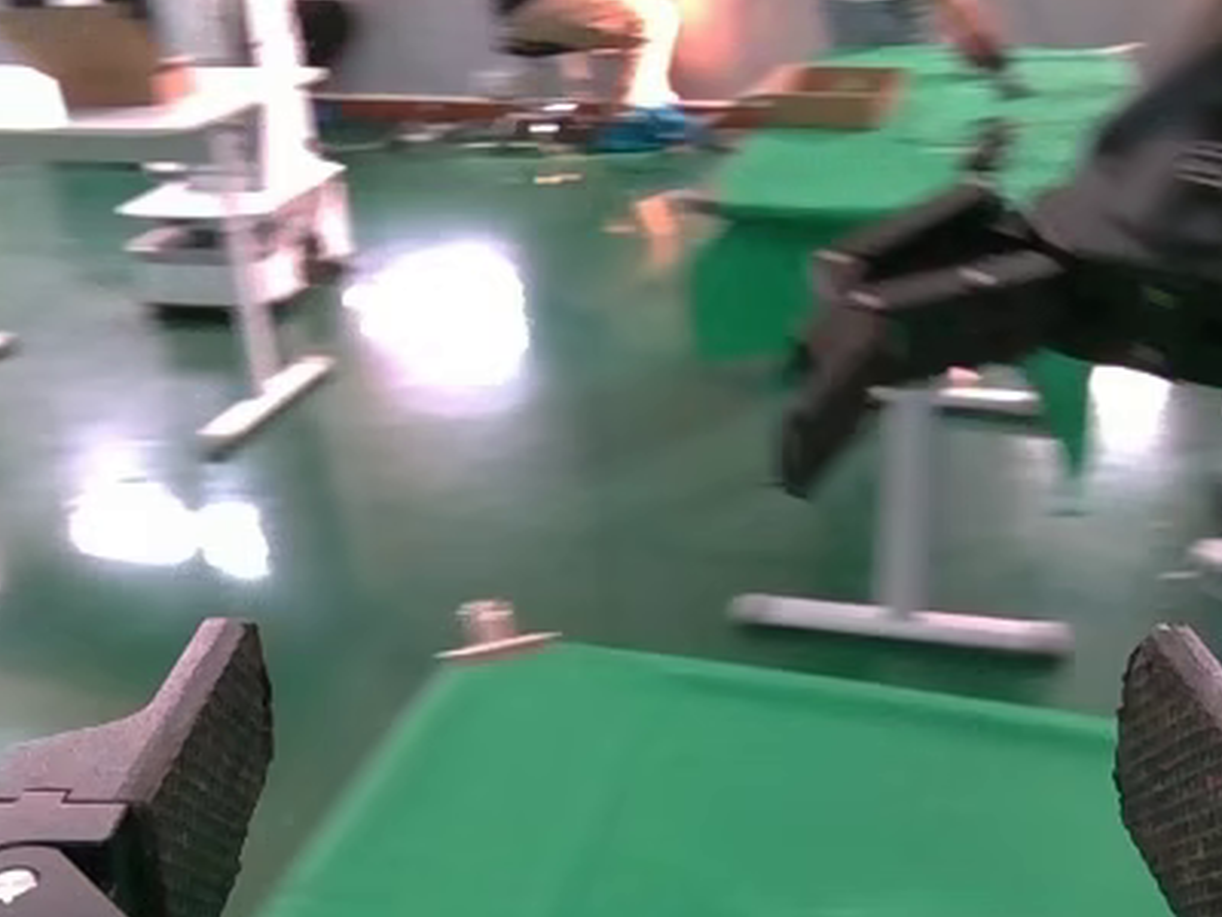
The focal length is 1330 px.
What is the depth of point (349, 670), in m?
2.292
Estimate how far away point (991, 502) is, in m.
2.545
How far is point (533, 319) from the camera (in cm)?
370.9
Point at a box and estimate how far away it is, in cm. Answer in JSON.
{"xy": [84, 44], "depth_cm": 273.8}
